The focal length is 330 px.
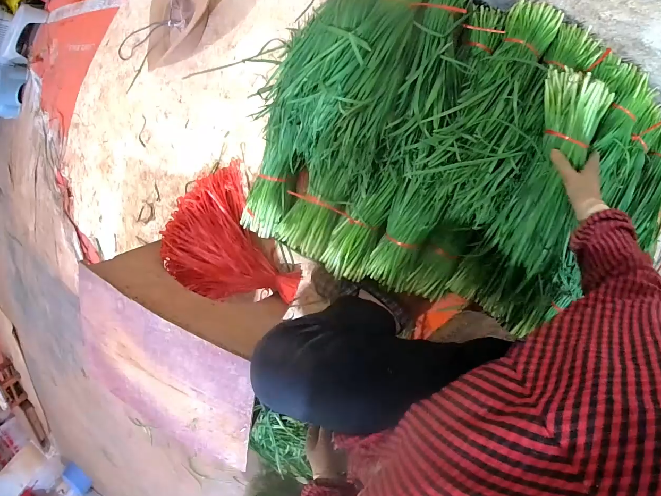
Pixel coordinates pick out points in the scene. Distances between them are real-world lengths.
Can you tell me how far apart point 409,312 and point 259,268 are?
0.35m

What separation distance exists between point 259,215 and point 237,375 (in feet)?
1.08

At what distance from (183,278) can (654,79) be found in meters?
1.19

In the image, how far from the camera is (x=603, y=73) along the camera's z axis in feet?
1.28

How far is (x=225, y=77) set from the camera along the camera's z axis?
0.70 metres

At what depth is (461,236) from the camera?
1.981 feet

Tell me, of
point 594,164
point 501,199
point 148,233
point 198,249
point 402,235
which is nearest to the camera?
point 594,164

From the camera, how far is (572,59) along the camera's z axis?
422 mm

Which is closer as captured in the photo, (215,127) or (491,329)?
(491,329)

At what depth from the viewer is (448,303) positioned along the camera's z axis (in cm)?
78.3

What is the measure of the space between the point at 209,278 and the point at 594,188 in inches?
32.21

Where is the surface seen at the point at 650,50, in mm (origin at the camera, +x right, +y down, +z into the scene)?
(586, -384, 300)

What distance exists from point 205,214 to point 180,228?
0.231 feet

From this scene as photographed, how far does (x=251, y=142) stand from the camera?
2.400ft

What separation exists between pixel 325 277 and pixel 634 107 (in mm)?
776

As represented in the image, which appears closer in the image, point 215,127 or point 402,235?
point 402,235

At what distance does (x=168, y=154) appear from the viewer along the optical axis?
2.564 feet

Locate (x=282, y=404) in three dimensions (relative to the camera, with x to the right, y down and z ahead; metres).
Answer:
(-0.065, 0.185, 0.358)

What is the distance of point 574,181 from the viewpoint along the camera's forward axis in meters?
0.40

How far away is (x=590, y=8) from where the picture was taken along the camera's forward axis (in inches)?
12.87

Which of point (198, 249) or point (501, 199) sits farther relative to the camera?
point (198, 249)

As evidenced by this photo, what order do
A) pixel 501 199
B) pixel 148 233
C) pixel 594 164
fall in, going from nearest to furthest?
pixel 594 164 < pixel 501 199 < pixel 148 233

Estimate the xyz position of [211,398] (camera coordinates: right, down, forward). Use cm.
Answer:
(-22.9, 27.0, 52.5)
